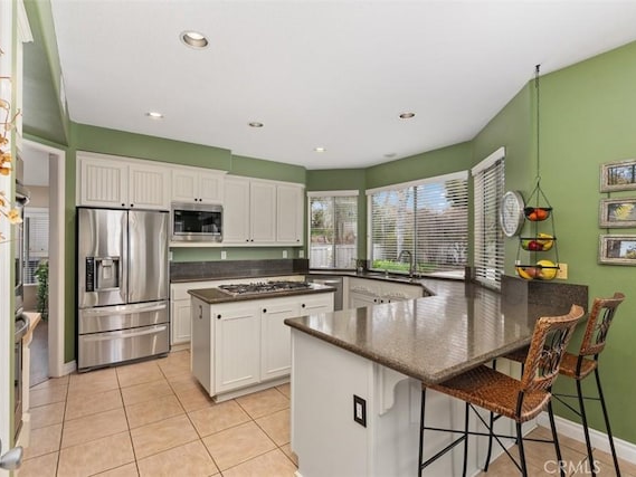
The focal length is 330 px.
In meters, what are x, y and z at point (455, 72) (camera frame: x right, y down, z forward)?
(0.99, -1.21, 2.42)

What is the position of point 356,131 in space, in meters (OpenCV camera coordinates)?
(0.42, -1.21, 3.73)

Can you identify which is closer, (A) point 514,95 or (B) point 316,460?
(B) point 316,460

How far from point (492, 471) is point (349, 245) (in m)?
3.75

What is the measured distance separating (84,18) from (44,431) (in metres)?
2.78

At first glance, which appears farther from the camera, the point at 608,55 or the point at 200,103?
the point at 200,103

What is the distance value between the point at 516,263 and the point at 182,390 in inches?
121

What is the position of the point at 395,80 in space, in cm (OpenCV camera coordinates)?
(59, -121, 254)

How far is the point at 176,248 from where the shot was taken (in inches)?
173

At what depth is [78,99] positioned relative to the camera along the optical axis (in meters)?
2.89

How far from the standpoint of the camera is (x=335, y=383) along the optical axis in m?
1.70

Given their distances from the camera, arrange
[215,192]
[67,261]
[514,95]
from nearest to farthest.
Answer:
[514,95]
[67,261]
[215,192]

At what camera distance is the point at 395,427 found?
5.26 feet

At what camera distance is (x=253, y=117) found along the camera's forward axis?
333cm

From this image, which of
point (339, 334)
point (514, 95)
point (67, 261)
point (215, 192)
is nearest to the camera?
point (339, 334)

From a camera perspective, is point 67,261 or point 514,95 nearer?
point 514,95

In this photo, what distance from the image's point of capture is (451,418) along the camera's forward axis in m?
1.86

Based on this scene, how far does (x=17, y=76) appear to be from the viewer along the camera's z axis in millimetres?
1086

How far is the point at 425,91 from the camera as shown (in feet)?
8.93

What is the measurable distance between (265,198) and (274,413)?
10.4 ft

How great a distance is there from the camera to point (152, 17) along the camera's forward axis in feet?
5.96

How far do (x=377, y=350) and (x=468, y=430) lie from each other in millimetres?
1006

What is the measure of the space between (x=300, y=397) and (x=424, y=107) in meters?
2.65
